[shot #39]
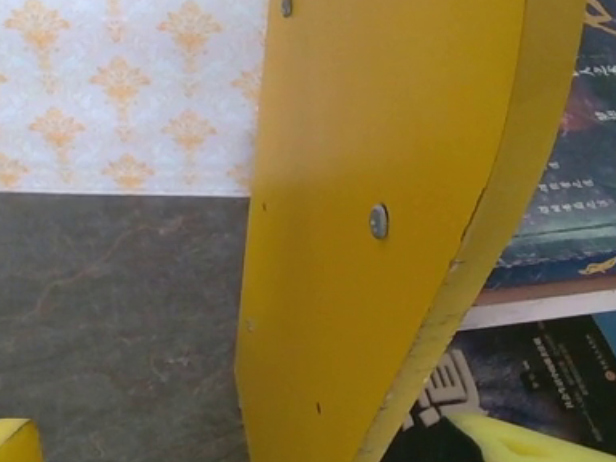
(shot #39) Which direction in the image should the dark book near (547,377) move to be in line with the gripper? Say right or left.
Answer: left
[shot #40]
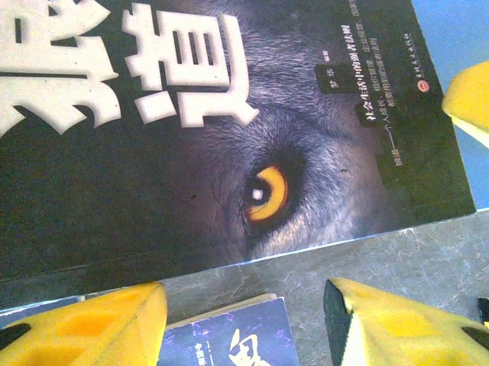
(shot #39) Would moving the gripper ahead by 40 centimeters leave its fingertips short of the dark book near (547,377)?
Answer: No
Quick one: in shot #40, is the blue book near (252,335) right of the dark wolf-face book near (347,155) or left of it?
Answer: left
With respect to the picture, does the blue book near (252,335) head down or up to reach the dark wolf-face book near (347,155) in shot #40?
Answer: up
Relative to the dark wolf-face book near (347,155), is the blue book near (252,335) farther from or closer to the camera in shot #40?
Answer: farther
